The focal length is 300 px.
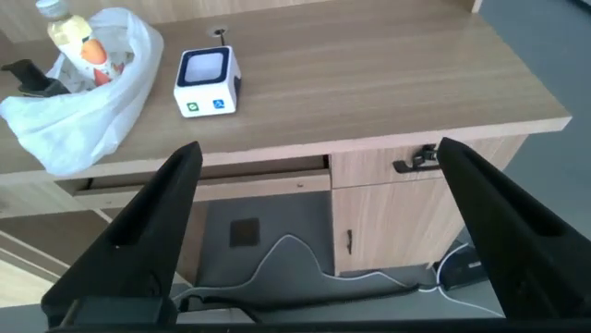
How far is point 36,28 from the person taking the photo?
727 millimetres

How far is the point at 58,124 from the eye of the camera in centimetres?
43.9

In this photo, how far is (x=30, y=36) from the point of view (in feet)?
2.424

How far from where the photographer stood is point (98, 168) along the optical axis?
18.82 inches

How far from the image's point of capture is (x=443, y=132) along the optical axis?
0.459m

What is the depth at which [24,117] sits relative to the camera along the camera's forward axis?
41.7 centimetres

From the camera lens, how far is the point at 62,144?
17.65 inches

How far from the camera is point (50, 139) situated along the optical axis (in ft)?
1.441

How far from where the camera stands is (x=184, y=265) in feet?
3.391
